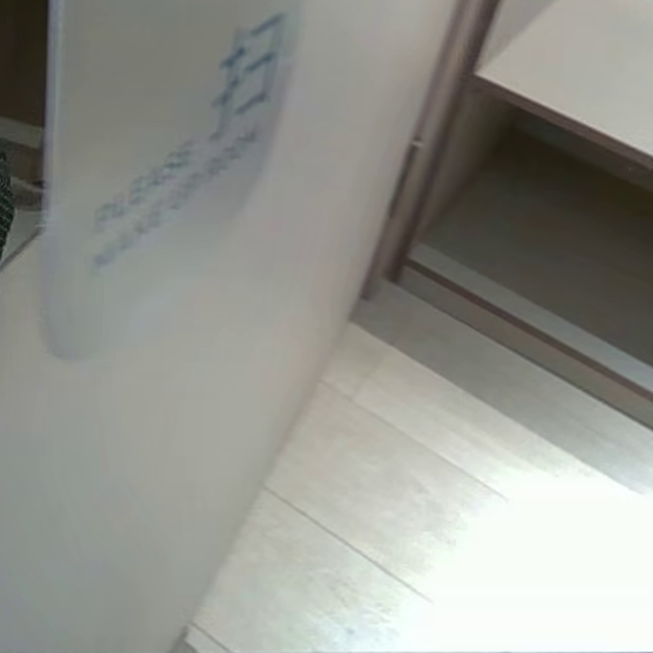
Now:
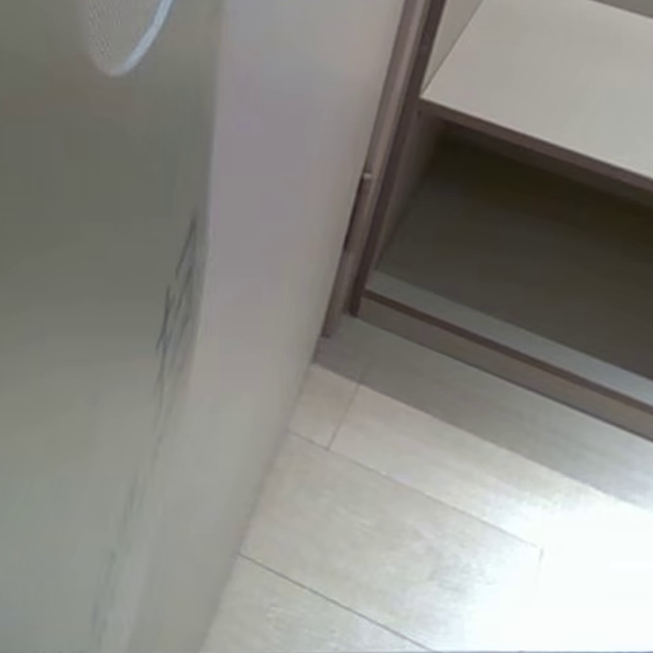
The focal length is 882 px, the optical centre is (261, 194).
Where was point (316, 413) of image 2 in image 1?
[343, 365]
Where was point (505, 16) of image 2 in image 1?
[582, 13]
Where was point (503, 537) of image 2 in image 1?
[505, 503]
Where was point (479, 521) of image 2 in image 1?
[484, 486]
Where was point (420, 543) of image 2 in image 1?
[423, 495]
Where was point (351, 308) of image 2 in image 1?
[392, 274]
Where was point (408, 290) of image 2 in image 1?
[449, 264]
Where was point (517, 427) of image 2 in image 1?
[537, 406]
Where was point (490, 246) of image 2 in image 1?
[538, 234]
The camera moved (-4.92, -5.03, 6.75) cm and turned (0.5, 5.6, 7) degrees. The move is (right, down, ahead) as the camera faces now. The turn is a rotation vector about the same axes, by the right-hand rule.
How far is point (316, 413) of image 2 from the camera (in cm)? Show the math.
In image 1: (343, 365)
Lens distortion: small
With the camera's turn undone = (343, 365) rotated by (-0.5, -5.6, -7) degrees = (277, 366)
Disparity in y = 366 - 413 = -47 px
Pixels from centre = 366 - 194 = 172 px
Depth = (focal length · move down - pixels from centre · move ahead) / disparity = (882 · (-5.03) - 172 · 6.75) / (-47) = (-4436.46 - 1161) / (-47) = -5597.46 / (-47) = 119.1 cm
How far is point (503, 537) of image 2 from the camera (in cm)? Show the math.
In image 1: (505, 503)
Lens distortion: small
With the camera's turn undone = (505, 503) rotated by (-0.5, -5.6, -7) degrees = (450, 478)
Disparity in y = 478 - 537 = -59 px
Pixels from centre = 478 - 194 = 284 px
Depth = (focal length · move down - pixels from centre · move ahead) / disparity = (882 · (-5.03) - 284 · 6.75) / (-59) = (-4436.46 - 1917) / (-59) = -6353.46 / (-59) = 107.7 cm
